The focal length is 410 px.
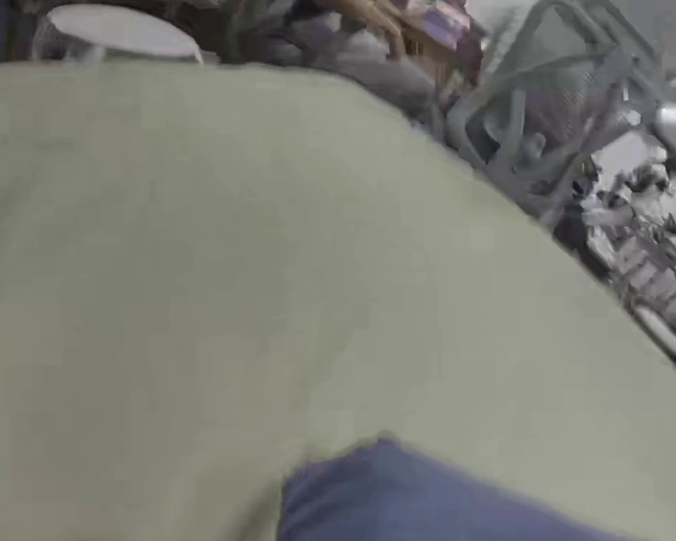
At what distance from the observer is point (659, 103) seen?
3.105ft

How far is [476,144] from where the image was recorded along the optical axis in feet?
3.769

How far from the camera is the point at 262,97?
1.619 feet

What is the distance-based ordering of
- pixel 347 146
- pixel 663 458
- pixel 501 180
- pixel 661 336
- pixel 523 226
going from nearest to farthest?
1. pixel 663 458
2. pixel 347 146
3. pixel 523 226
4. pixel 501 180
5. pixel 661 336

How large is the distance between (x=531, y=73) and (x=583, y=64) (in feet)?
0.495

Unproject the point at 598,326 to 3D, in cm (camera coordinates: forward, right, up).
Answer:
(52.3, 38.6, -6.9)

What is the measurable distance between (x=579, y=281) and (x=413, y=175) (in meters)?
0.384

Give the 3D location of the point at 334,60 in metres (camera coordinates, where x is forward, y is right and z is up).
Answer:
(1.236, -0.037, 0.675)

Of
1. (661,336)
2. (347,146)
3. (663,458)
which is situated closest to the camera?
(663,458)

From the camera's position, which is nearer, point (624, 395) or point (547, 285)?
point (624, 395)

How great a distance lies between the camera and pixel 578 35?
907 millimetres

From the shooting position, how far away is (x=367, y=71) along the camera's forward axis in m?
1.298

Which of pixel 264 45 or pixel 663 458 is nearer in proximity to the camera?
pixel 663 458

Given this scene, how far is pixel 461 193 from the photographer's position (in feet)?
2.044

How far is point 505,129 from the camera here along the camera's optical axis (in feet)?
3.595

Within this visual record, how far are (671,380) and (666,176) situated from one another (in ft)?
10.667

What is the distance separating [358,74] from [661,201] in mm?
3109

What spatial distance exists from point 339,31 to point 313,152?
3.271 feet

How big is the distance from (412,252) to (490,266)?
132 millimetres

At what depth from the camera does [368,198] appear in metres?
0.395

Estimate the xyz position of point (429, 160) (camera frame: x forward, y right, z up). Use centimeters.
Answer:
(68.6, 14.9, 19.3)

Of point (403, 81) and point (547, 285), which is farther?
point (403, 81)

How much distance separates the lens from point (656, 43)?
0.858 meters
